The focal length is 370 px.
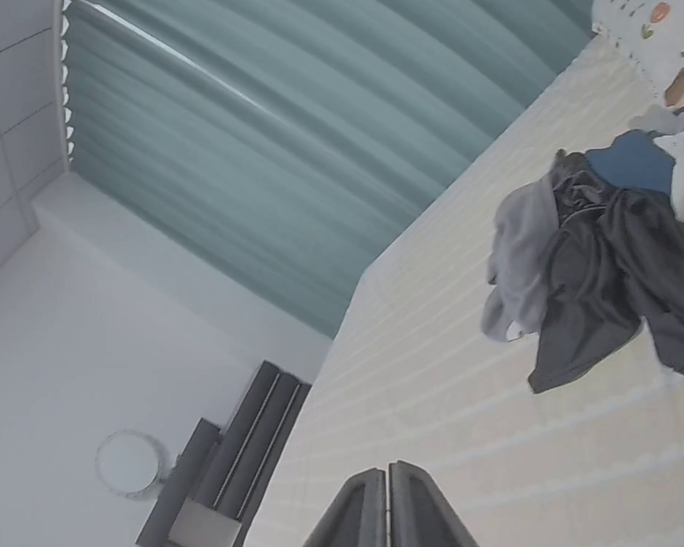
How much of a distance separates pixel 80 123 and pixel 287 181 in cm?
180.8

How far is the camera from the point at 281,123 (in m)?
1.915

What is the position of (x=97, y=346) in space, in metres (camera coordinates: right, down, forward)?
(-1.975, 0.573, 2.733)

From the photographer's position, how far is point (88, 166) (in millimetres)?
2821

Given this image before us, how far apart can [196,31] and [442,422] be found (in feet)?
6.729

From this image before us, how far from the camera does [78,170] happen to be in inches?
114.89

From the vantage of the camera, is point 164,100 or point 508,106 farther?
point 164,100

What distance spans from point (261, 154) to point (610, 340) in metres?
2.059

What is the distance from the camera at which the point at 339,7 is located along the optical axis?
139.2 cm

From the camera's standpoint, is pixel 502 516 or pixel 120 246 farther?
pixel 120 246

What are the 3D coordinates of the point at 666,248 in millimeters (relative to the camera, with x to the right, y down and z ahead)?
(358, -28, 327)

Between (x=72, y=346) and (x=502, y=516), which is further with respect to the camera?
(x=72, y=346)

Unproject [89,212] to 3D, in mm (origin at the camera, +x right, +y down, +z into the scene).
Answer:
(-2143, -512, 2866)

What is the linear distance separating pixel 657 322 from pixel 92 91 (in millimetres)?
3088

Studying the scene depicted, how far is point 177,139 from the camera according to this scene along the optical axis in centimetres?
225.1

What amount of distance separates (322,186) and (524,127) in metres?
1.279

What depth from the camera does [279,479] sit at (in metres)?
1.235

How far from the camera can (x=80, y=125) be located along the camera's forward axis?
8.151 feet

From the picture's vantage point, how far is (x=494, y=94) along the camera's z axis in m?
1.426

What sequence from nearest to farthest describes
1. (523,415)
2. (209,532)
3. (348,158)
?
(523,415)
(348,158)
(209,532)

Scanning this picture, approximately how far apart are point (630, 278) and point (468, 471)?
343 millimetres

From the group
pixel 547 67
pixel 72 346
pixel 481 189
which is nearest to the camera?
pixel 481 189

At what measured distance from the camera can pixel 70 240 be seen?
9.216 ft
